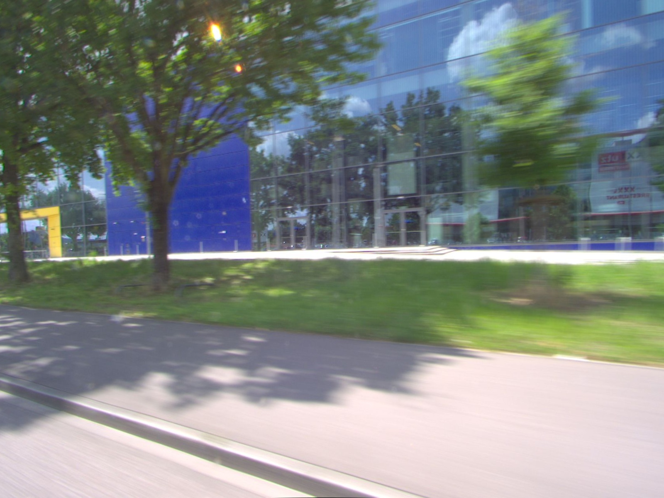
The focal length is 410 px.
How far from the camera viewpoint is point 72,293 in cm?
1203

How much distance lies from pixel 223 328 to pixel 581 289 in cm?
698

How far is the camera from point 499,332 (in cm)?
555

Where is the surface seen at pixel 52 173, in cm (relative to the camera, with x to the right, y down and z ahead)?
(-1428, -369, 2052)

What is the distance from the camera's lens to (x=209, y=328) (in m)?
6.98

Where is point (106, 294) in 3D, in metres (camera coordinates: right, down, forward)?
(-6.79, 1.33, 12.09)

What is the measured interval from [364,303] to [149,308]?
17.3ft

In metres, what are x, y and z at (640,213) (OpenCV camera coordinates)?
(14.90, -1.62, 20.07)

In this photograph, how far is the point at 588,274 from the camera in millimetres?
9428

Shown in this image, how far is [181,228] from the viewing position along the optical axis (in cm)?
3363

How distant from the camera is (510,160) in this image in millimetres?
7450

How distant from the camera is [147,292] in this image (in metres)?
11.6

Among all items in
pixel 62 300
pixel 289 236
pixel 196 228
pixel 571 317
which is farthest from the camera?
pixel 196 228

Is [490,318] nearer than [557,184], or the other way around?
[490,318]

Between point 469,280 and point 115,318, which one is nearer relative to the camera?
point 115,318

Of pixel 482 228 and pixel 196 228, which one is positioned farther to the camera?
pixel 196 228

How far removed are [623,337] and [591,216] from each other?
18572 mm

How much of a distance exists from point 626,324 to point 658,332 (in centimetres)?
36

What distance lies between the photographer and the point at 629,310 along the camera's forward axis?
21.2 feet

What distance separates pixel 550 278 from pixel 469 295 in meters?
2.32

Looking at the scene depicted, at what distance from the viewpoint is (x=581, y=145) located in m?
7.06

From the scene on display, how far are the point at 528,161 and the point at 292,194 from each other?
126 ft

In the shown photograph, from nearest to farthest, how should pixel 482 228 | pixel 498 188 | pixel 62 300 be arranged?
pixel 498 188
pixel 62 300
pixel 482 228
